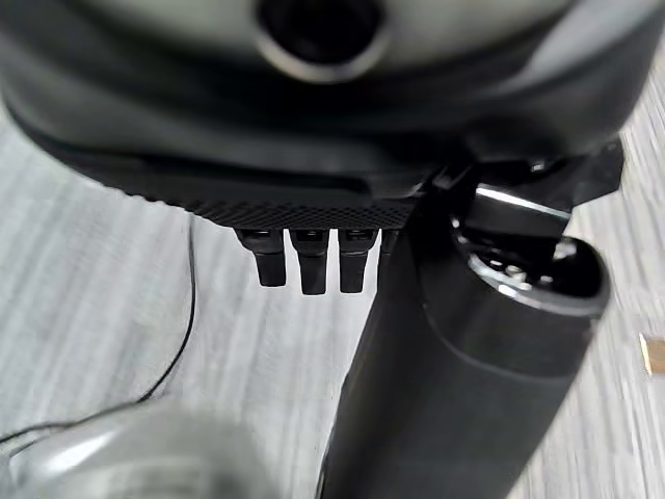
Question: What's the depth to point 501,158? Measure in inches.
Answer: 2.3in

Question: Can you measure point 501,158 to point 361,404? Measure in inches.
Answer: 2.9in

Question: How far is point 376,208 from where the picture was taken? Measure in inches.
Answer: 2.9in

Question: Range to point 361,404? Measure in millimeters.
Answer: 94mm

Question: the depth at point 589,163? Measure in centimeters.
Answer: 6.1cm

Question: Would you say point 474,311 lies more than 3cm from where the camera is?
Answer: Yes

